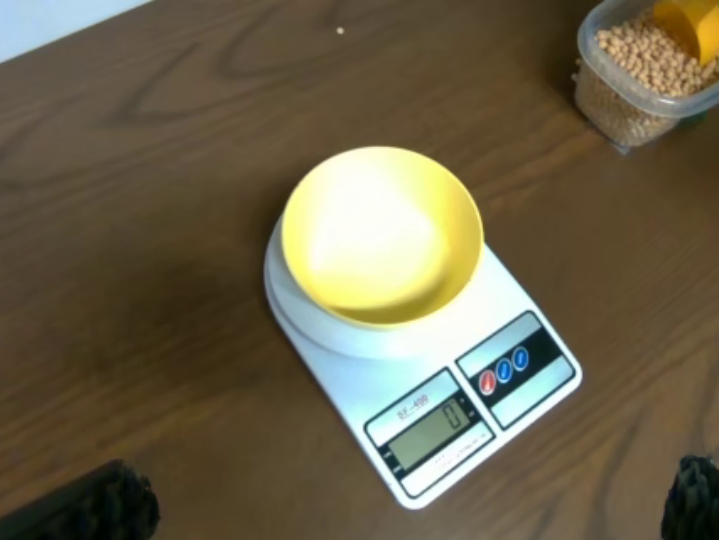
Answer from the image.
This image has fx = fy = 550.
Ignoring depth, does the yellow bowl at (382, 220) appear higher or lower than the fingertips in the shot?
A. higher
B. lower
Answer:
A. higher
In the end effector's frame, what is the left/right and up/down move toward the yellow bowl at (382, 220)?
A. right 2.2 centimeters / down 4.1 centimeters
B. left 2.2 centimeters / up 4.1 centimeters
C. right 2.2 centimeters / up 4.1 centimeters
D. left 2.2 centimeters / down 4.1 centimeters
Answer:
D. left 2.2 centimeters / down 4.1 centimeters
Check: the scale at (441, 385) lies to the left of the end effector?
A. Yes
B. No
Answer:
B. No
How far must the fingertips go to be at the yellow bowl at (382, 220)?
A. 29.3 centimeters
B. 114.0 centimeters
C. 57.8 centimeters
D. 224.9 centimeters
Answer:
A. 29.3 centimeters
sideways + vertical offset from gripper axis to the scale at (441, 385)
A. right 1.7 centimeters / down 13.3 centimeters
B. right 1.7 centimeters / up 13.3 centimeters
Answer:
A. right 1.7 centimeters / down 13.3 centimeters
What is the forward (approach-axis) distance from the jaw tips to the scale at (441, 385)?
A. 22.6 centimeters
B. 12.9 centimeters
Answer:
A. 22.6 centimeters
